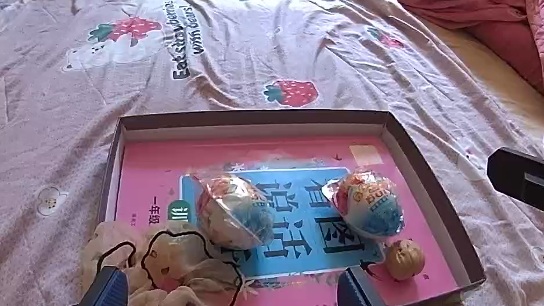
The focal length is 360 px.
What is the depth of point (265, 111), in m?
0.370
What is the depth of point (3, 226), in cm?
27.1
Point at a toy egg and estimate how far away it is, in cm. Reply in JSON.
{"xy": [233, 211], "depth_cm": 25.0}
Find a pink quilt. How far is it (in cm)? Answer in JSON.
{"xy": [520, 9], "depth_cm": 58.2}
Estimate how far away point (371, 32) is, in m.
0.567
